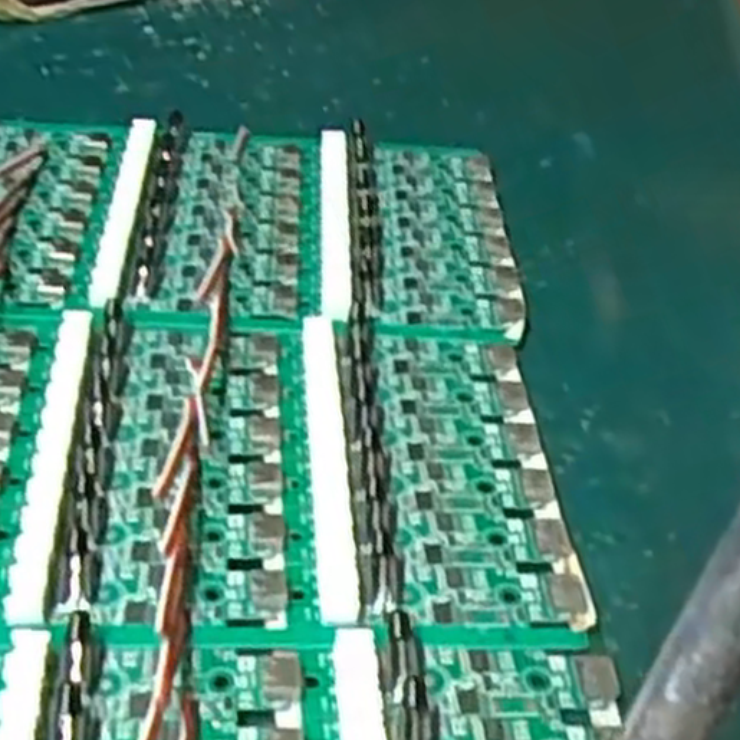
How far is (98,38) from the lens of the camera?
435 mm

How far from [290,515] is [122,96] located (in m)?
0.206

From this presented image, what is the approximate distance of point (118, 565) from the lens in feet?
0.785

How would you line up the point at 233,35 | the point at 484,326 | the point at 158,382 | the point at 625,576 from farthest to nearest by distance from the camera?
the point at 233,35 → the point at 484,326 → the point at 158,382 → the point at 625,576

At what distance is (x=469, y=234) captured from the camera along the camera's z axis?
1.145 ft

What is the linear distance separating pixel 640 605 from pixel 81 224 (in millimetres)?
192

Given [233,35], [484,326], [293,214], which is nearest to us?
[484,326]

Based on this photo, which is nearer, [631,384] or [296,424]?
[296,424]

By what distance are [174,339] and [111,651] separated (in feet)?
0.322

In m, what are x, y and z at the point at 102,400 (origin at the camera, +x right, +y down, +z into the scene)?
(-0.066, 0.007, 0.275)

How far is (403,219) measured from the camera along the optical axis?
1.152ft

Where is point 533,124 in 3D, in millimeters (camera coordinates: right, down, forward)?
(60, -90, 418)

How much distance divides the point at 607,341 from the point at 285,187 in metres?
0.113

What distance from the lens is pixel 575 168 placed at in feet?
1.289

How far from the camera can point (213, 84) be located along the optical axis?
0.419 metres

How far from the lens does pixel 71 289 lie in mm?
307

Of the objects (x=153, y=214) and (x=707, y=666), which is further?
(x=153, y=214)

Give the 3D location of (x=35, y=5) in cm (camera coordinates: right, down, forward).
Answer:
(-13.3, -14.5, 44.2)

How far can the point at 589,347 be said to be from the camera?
1.050 ft

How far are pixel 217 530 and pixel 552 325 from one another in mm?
123

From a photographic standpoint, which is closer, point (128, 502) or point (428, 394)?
point (128, 502)

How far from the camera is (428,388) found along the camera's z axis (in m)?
0.295

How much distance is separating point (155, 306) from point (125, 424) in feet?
0.156
